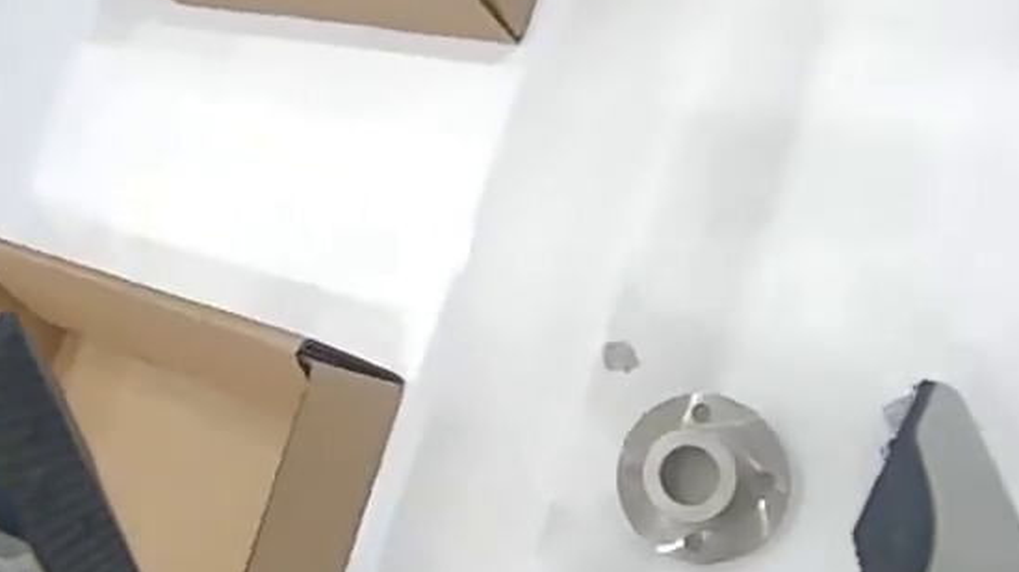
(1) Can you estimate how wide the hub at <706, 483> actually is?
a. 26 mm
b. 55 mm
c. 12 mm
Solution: b
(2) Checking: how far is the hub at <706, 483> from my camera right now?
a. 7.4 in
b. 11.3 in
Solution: b
